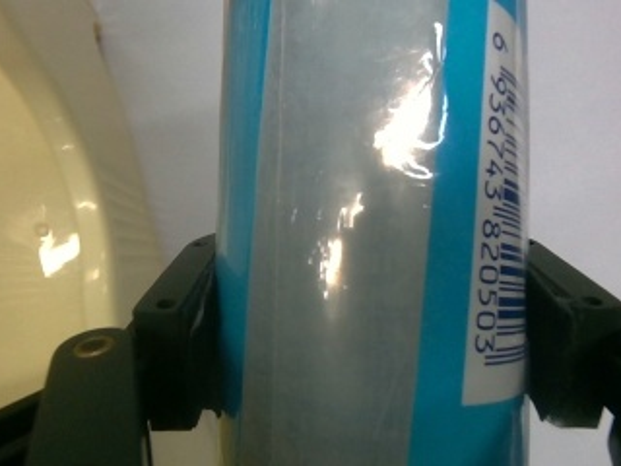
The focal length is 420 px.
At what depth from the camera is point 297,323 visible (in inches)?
2.71

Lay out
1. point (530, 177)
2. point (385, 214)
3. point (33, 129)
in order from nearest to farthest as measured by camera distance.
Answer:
point (385, 214), point (33, 129), point (530, 177)

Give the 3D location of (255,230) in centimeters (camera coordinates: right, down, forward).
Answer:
(-0.9, -0.1, 7.2)

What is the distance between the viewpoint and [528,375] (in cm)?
8.1

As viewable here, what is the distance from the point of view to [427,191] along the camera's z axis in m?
0.068

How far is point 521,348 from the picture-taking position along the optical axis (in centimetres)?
7.6

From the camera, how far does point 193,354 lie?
7.2 cm

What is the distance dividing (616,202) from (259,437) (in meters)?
0.377

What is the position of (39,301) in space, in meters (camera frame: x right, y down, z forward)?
(-0.179, 0.046, 0.281)

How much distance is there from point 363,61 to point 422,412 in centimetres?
5.8

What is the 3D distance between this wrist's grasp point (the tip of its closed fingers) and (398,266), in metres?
0.046

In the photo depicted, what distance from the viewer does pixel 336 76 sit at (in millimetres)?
69

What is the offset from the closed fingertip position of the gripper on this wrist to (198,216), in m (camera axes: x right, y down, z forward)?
(-0.090, -0.019, 0.183)

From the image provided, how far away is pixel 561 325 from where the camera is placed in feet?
0.234

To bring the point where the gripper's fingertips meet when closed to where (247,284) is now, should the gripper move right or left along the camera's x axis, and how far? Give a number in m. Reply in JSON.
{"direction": "left", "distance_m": 0.023}

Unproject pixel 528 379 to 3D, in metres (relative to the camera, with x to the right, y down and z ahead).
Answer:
(0.043, 0.029, 0.081)

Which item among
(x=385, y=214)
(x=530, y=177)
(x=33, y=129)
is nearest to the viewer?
(x=385, y=214)

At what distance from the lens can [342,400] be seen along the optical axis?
6.7 cm

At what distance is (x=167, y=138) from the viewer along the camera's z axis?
29.5cm

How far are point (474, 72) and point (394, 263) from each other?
0.113 feet

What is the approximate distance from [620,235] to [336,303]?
36.8 cm

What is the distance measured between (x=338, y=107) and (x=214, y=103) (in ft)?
0.828

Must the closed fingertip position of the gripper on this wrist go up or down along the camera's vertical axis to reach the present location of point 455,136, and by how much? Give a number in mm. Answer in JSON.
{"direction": "up", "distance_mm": 23}

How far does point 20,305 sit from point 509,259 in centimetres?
30.9

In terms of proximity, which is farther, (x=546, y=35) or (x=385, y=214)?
(x=546, y=35)

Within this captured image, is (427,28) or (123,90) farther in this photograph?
(123,90)

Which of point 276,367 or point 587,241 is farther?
point 587,241
